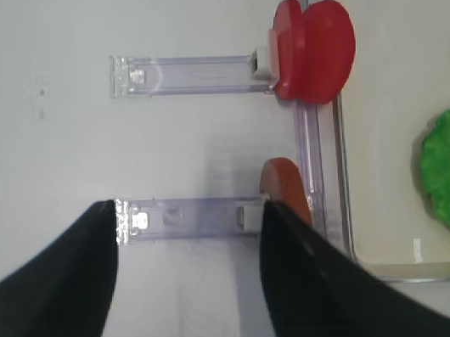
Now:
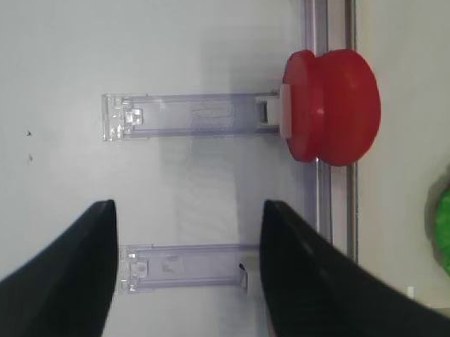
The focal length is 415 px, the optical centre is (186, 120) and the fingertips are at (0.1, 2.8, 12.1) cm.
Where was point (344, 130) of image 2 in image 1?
[323, 61]
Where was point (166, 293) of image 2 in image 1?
[167, 245]
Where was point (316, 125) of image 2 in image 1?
[298, 60]
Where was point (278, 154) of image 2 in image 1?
[269, 109]
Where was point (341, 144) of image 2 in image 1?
[322, 79]
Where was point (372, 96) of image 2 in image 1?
[347, 32]
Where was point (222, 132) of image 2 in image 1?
[218, 91]
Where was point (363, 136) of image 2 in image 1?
[341, 67]
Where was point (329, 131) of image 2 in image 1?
[311, 69]
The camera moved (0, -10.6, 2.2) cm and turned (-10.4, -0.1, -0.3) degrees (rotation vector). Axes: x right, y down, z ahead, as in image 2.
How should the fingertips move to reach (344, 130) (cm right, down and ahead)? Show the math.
Match in image 1: (323, 61)
Lens distortion: small
With the camera's turn undone = (323, 61) rotated by (10.4, 0.1, 0.3) degrees = (330, -18)
Shift in y = -18 - 130 = -148 px
Pixels from centre = -18 - 120 = -138 px
Depth = (focal length * move down - pixels from centre * move ahead) / shift = (415 * (-10.6) - (-138) * 2.2) / (-148) = (-4399 - (-303.6)) / (-148) = -4095.4 / (-148) = 27.7 cm
Right of the camera = (x - centre x) * depth / focal length = (344 - 186) * 27.7 / 415 = 10.5 cm
Down from the camera = (y - centre y) * depth / focal length = (130 - 120) * 27.7 / 415 = 0.7 cm
Offset = (right, down, depth) - fingertips = (10.5, 0.7, 27.7) - (0.1, 2.8, 12.1) = (10.4, -2.1, 15.6) cm
Between the fingers? no
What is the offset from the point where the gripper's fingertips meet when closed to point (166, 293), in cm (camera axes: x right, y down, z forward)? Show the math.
Match in image 1: (167, 245)
Lens distortion: small
With the camera's turn undone = (167, 245) rotated by (10.4, 0.1, 0.3) degrees = (168, 166)
Shift in y = 166 - 293 = -127 px
Pixels from centre = 166 - 120 = 46 px
Depth = (focal length * move down - pixels from centre * move ahead) / shift = (415 * (-10.6) - 46 * 2.2) / (-127) = (-4399 - 101.2) / (-127) = -4500.2 / (-127) = 35.4 cm
Right of the camera ≈ -1.7 cm
Down from the camera ≈ 14.6 cm
Offset = (right, down, depth) - fingertips = (-1.7, 14.6, 35.4) - (0.1, 2.8, 12.1) = (-1.8, 11.8, 23.3) cm
Between the fingers? no
